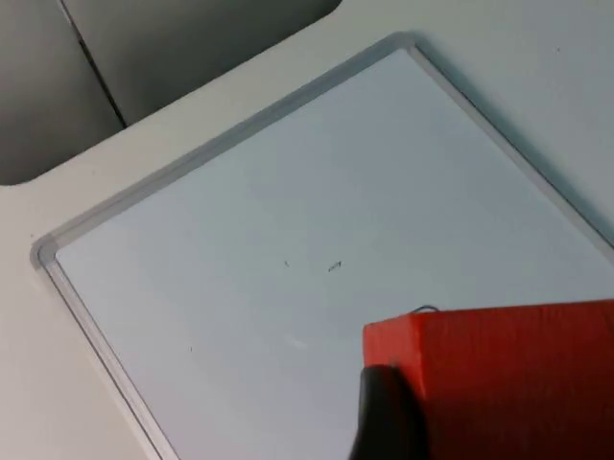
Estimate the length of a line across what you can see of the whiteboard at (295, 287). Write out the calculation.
True span ≈ 38.2 cm
Edges: (123, 391), (517, 154)
Span in pixels = √((517 − 123)² + (391 − 154)²) = 460 px
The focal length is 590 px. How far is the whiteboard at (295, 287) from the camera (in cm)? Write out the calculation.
Distance from the camera = focal length × true span ÷ span in pixels = 590 × 38.2 ÷ 460 = 49.0 cm
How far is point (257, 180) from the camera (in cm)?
51.0
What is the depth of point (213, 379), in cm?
44.4
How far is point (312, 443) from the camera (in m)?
0.427
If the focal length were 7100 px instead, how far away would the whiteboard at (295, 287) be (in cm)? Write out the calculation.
Distance from the camera = focal length × true span ÷ span in pixels = 7100 × 38.2 ÷ 460 = 589.6 cm
